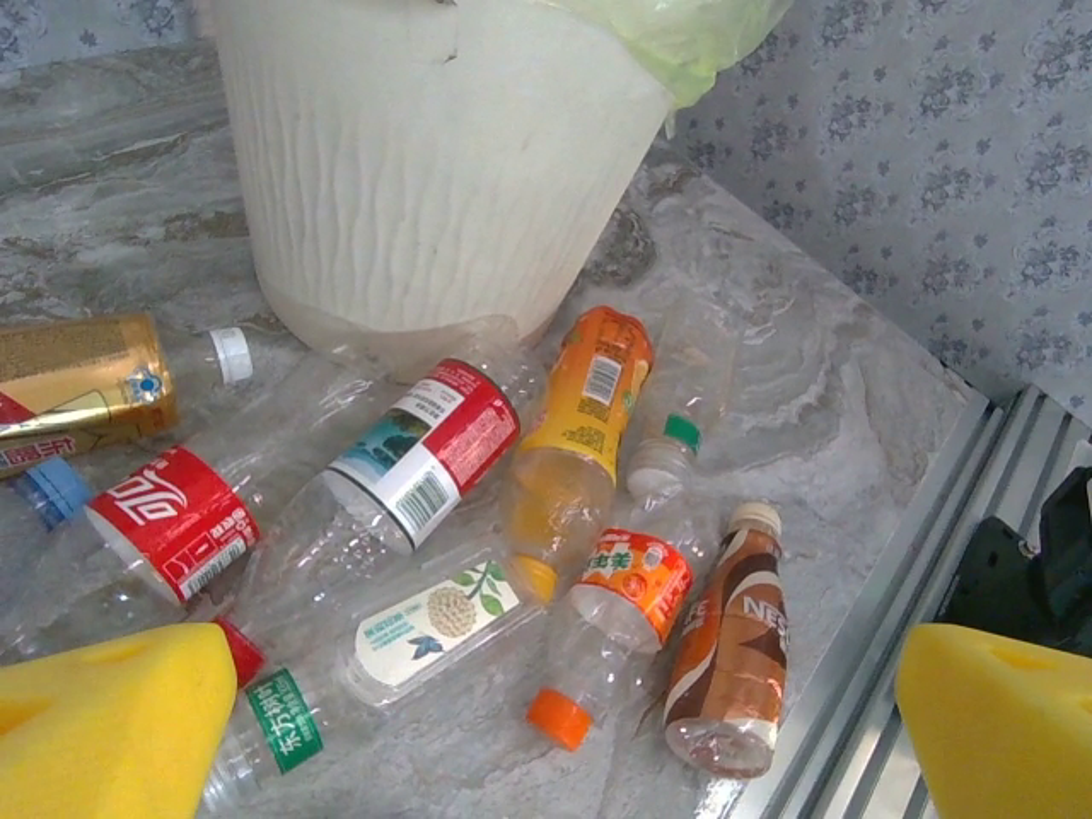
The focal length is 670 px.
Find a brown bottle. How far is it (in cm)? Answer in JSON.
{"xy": [726, 640], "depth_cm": 34.8}
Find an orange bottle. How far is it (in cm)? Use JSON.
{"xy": [580, 408], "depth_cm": 39.8}
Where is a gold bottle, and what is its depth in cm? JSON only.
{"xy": [79, 384], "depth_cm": 31.6}
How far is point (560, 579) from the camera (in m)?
0.366
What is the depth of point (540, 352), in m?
0.494
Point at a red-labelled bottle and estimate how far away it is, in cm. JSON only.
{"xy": [171, 522], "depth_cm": 29.2}
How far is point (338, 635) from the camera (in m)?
0.296
